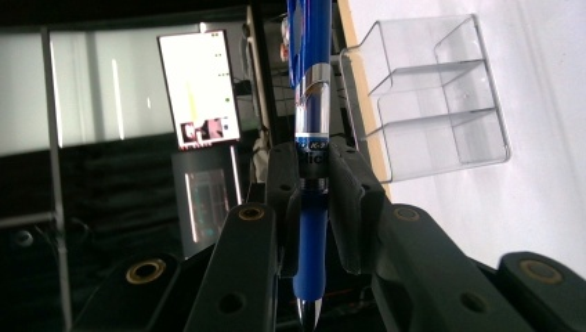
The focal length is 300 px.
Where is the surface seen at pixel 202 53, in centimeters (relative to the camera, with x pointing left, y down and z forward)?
(46.9, -58.3, 154.3)

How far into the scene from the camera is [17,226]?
1917 mm

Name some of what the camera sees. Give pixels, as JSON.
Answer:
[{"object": "blue pen", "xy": [308, 139]}]

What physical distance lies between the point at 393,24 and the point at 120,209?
219.7 centimetres

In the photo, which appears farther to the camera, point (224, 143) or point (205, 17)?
point (205, 17)

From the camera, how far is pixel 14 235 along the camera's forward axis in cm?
190.6

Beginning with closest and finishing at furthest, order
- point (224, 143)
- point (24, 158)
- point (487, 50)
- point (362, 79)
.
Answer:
point (487, 50)
point (362, 79)
point (224, 143)
point (24, 158)

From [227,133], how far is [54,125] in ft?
4.70

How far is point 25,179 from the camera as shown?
1986 mm

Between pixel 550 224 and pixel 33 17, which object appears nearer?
pixel 550 224

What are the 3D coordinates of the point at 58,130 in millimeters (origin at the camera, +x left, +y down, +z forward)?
(1629, -247, 2065)

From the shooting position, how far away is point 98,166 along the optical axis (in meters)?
2.04

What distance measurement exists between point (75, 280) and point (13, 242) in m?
0.45

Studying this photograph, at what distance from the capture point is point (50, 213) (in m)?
1.96

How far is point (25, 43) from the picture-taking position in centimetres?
211.7

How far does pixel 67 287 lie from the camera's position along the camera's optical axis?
6.268 feet

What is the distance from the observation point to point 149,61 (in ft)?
7.20

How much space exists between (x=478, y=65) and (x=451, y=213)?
6.00 inches
